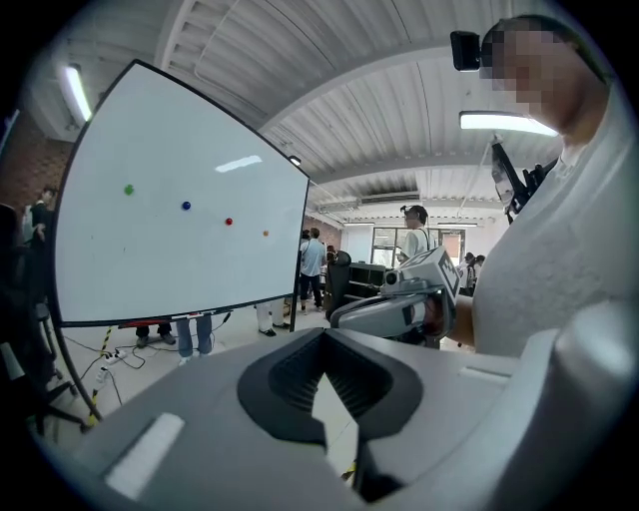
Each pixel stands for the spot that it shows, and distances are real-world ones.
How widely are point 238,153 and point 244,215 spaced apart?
31.2 centimetres

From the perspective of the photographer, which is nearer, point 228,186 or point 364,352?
point 364,352

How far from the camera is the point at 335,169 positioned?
9.285 ft

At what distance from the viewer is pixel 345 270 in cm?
186.9

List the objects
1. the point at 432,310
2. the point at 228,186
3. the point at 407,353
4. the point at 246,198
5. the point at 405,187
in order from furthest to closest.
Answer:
1. the point at 405,187
2. the point at 246,198
3. the point at 228,186
4. the point at 432,310
5. the point at 407,353

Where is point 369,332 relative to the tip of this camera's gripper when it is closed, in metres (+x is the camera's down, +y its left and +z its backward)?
(0.018, -0.036, -0.014)

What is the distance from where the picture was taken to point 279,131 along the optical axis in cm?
192.2

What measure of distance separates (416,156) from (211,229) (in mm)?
2975

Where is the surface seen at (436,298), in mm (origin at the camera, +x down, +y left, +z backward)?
(54, -139, -151)

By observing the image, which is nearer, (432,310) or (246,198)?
(432,310)

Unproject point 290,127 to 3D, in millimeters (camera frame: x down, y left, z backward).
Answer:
(-1897, 462, -1837)

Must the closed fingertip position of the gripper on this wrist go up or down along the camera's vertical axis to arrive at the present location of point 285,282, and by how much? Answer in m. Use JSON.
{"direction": "down", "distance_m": 0.143}

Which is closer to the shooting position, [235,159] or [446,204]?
[235,159]

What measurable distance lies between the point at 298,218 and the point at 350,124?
5.731 feet

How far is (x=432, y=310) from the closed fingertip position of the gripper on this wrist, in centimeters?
13.6

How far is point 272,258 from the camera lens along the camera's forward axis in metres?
0.875

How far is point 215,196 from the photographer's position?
54.1cm

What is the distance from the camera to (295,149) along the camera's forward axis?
2337 mm

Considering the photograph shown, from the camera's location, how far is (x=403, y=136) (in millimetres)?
1691

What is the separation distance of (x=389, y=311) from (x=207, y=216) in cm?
69.2

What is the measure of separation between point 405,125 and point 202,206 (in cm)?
243.8

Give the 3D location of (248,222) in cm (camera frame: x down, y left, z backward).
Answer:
(-16.1, 36.7, -70.8)

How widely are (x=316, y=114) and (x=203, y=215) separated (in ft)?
6.702

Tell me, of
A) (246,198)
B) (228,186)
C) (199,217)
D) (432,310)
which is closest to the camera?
(432,310)

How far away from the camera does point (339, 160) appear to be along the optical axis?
8.299ft

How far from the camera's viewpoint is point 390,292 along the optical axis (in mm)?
191

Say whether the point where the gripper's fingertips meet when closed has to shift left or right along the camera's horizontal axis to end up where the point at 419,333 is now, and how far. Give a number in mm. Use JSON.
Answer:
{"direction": "right", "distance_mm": 118}
